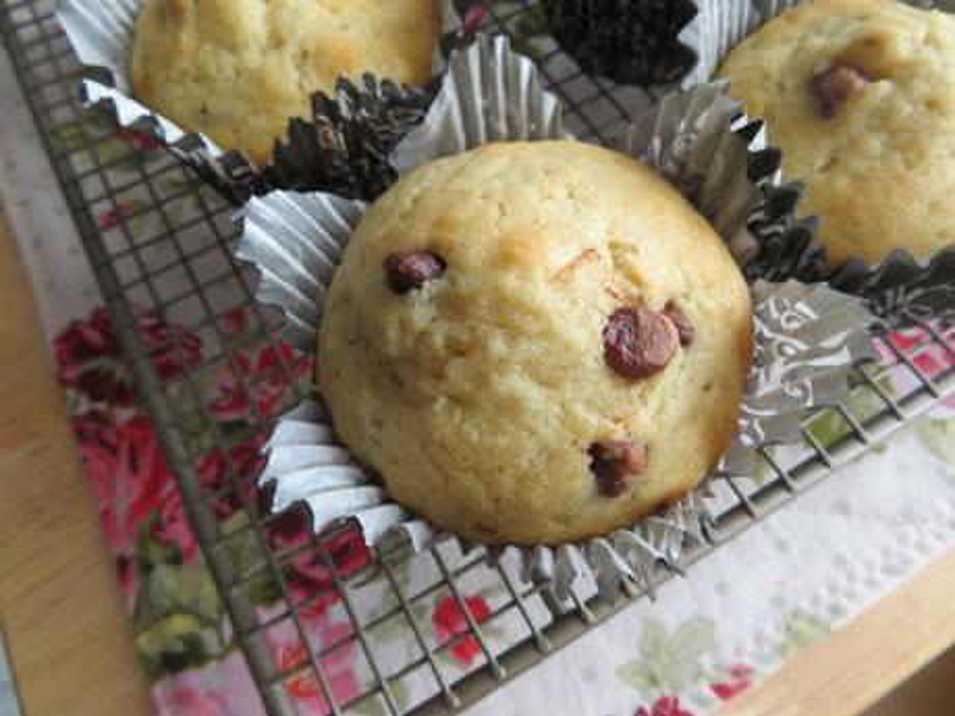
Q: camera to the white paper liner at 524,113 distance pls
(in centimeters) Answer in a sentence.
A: From the lens, the white paper liner at 524,113 is about 29.1 centimeters away.
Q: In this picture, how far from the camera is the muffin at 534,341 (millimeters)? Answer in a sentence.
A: The muffin at 534,341 lies at roughly 248 millimeters from the camera.
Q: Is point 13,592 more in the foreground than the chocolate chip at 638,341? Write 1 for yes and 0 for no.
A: 0
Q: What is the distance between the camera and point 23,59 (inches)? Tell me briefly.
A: Point 23,59 has a depth from the camera of 13.5 inches.
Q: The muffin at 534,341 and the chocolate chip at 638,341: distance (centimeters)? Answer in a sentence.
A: Going straight from the muffin at 534,341 to the chocolate chip at 638,341 covers 1.6 centimeters.
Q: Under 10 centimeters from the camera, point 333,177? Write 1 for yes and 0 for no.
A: 0
